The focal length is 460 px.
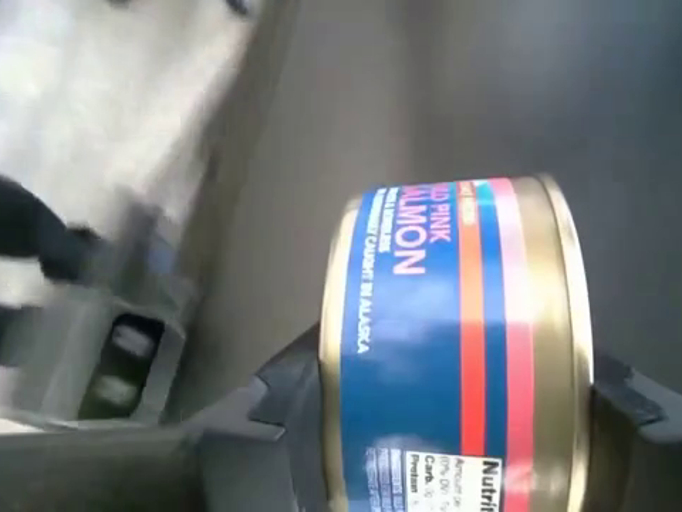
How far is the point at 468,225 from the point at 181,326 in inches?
6.35

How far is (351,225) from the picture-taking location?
94 mm

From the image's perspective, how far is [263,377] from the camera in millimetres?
74

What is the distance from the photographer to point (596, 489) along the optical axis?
0.066m

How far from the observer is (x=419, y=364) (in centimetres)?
7.6

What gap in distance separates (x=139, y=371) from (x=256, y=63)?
163 millimetres

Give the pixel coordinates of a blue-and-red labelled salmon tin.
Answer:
(456, 342)

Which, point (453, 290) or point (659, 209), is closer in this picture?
point (453, 290)

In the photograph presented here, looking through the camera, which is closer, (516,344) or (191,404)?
(516,344)

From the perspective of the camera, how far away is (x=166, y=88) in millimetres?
1352

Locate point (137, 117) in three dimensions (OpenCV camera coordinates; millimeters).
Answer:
(-559, -385, 1339)

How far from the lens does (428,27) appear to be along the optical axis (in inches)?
9.15

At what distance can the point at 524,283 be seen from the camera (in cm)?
7.6

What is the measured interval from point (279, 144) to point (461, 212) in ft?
0.523

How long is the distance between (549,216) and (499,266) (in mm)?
15

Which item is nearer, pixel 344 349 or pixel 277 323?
pixel 344 349

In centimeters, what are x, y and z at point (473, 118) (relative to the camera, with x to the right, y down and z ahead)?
(6.3, -6.5, 21.2)

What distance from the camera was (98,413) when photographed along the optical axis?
6.86 inches
